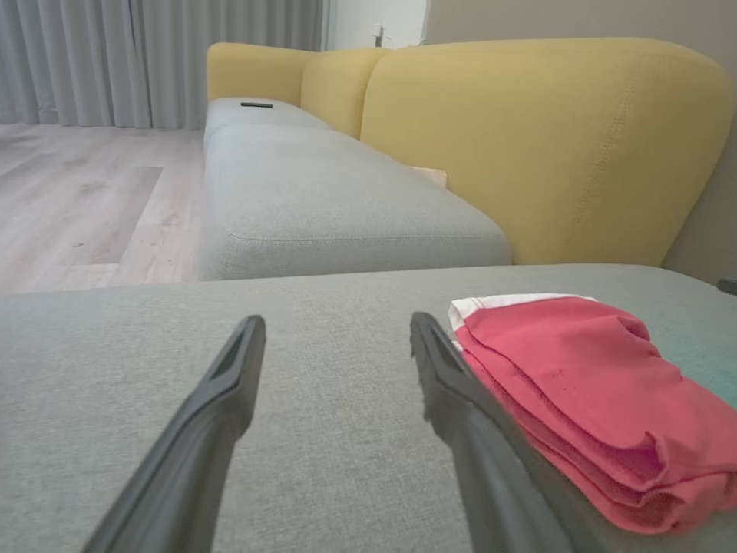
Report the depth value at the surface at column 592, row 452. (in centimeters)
~17.7 cm
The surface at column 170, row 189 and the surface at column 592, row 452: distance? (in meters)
~1.990 m
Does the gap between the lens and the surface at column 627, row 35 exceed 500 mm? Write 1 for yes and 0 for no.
1
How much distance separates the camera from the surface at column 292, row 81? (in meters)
~2.577 m
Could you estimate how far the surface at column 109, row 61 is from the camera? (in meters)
~2.856 m
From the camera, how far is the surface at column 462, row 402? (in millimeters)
~74 mm
